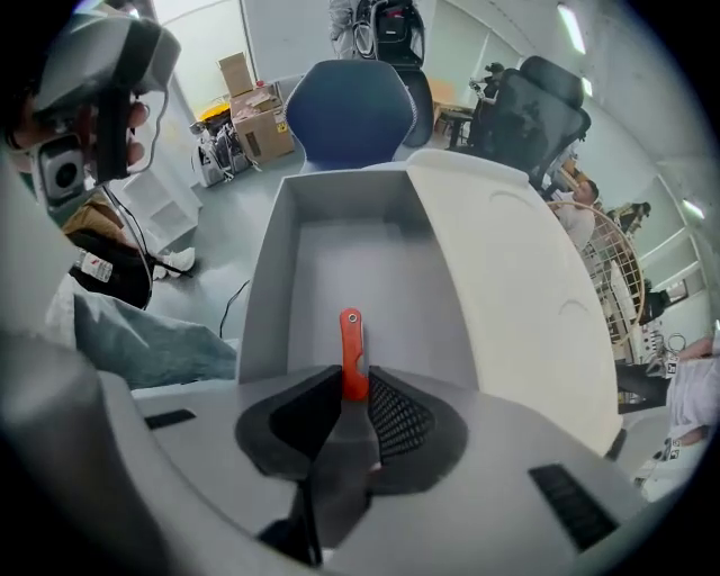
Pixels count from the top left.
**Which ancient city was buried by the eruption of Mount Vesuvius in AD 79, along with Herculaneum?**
Pompeii

**How much farther from the camera is the surface at (317, 230) than the surface at (413, 330)? (Unit: millimeters)**
The front-to-back separation from the surface at (413, 330) back to the surface at (317, 230) is 37 millimeters.

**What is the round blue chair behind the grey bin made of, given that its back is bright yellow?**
The chair back is dark blue, not yellow.

**Tell me which of the surface at (462, 378) and the surface at (432, 242) sits nearer to the lens.**
In the depth comparison of the surface at (462, 378) and the surface at (432, 242), the closer one is the surface at (462, 378).

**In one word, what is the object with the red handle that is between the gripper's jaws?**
Knife

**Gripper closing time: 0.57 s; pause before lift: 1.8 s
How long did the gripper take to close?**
The gripper took 0.57 s to close.

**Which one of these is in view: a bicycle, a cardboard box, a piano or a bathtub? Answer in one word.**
Box

